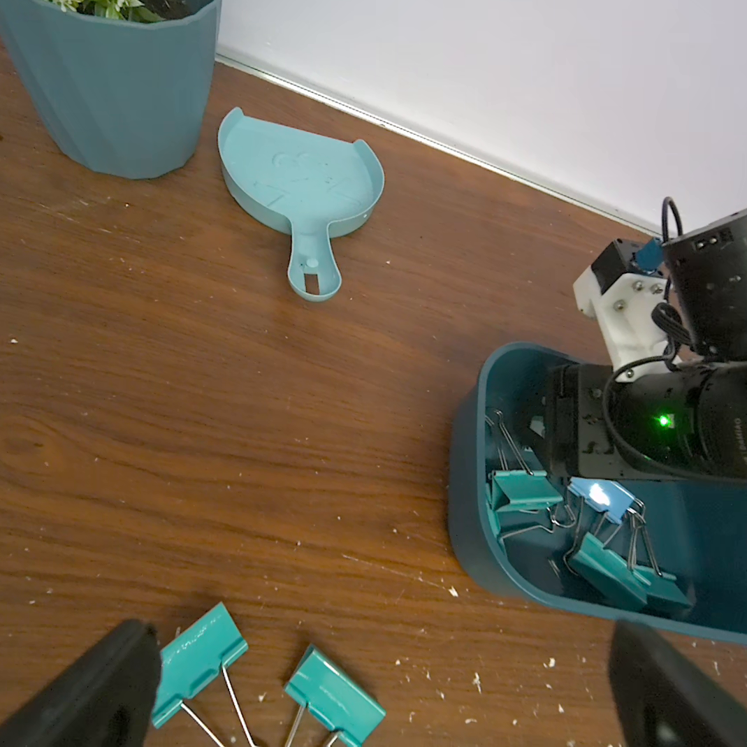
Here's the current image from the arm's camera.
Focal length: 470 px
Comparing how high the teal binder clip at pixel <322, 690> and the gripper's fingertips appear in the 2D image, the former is lower.
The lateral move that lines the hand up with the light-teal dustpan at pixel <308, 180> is 2.4 in to the left.
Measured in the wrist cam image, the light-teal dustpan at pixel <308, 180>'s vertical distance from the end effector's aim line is 1.1 in up.
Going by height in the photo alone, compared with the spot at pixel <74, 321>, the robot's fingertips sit lower.
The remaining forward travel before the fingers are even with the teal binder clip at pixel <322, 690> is 3.5 in.
